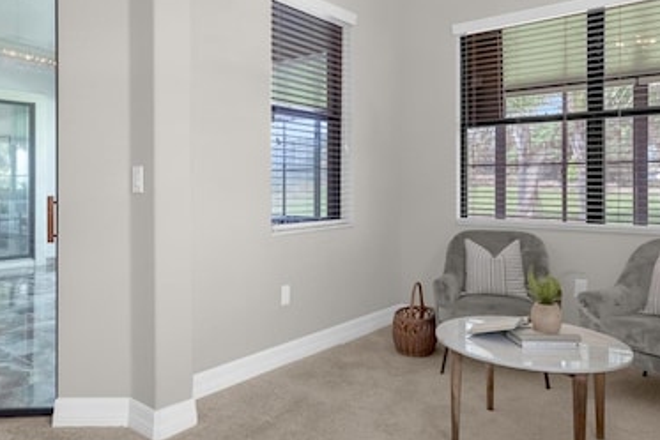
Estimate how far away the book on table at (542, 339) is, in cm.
224.4
